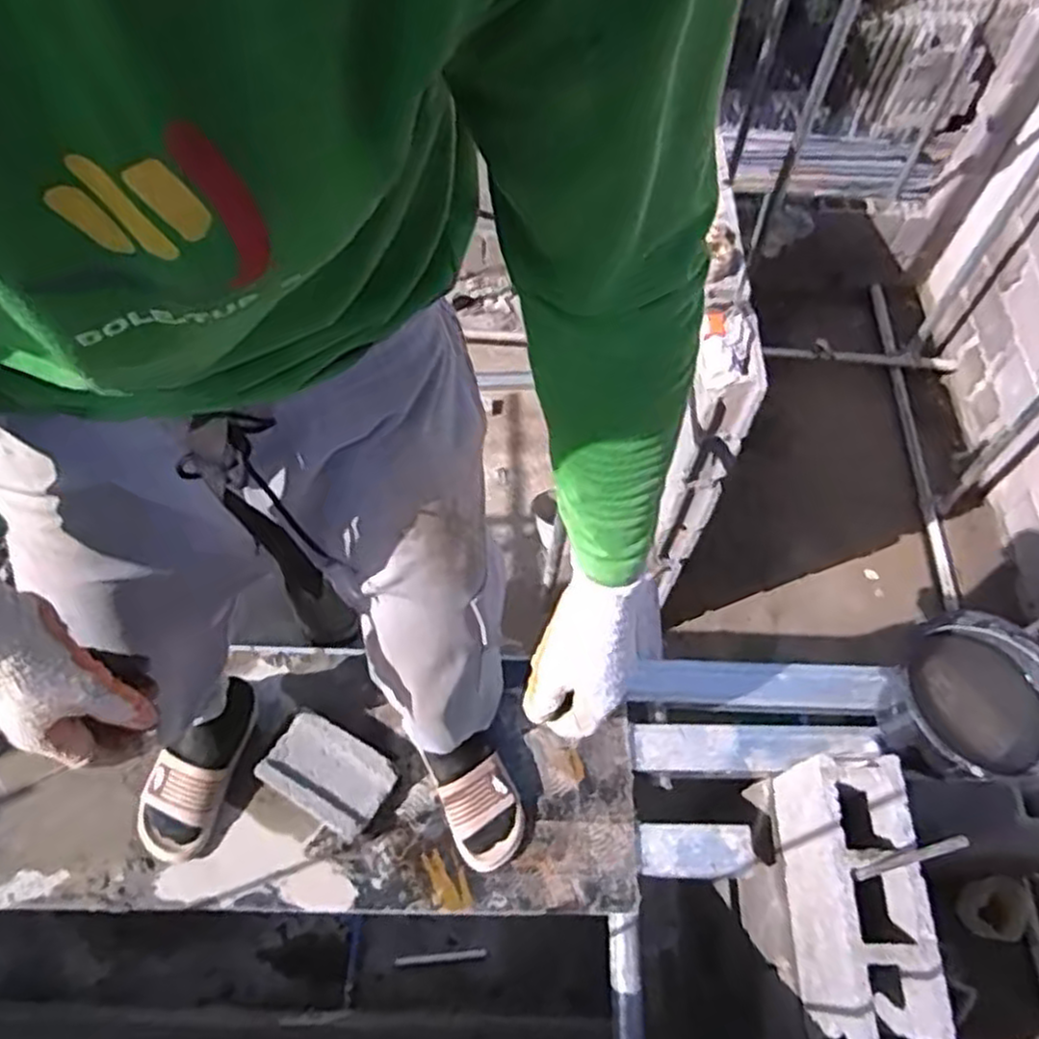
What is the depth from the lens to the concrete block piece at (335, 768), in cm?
118.0
